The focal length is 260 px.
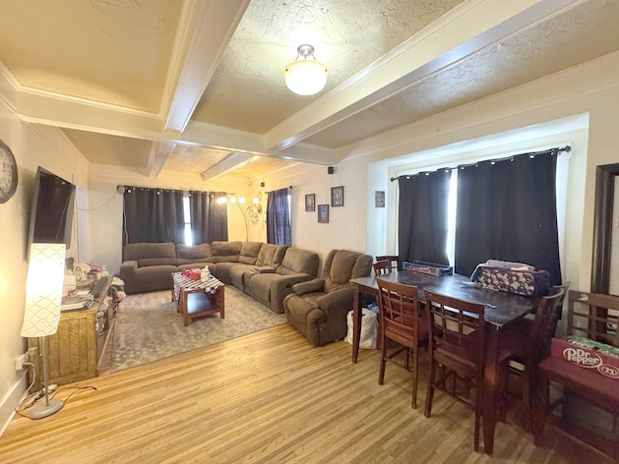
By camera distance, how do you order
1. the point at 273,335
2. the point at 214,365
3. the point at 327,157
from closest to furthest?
the point at 214,365 → the point at 273,335 → the point at 327,157

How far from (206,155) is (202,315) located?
102 inches

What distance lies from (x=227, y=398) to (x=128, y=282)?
3.85 meters

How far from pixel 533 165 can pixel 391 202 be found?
1734 mm

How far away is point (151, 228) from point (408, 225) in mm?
5337

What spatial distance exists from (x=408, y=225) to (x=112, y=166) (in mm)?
5825

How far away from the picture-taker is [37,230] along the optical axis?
2.18m

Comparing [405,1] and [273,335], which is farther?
[273,335]

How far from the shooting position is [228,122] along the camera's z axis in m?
2.89

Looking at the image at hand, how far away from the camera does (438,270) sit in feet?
9.19

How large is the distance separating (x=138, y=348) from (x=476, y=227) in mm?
3933

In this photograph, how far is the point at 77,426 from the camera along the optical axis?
181 cm

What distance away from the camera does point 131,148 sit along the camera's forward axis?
3.93 m

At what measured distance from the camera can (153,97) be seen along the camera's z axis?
2.33 meters

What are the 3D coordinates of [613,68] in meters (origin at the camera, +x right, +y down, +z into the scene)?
(2.04, -1.10, 1.76)

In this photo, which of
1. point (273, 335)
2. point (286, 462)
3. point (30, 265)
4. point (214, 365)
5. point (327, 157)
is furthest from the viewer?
point (327, 157)

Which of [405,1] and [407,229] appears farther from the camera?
[407,229]

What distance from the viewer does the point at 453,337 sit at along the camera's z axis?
1.86 metres

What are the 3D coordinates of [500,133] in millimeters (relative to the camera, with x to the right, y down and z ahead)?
(1707, -885, 2339)

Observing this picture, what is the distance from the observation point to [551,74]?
1.98m

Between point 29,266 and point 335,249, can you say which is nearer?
point 29,266

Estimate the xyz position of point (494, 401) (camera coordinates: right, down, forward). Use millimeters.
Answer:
(1144, 1051, 1618)

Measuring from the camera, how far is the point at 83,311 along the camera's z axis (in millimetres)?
2323
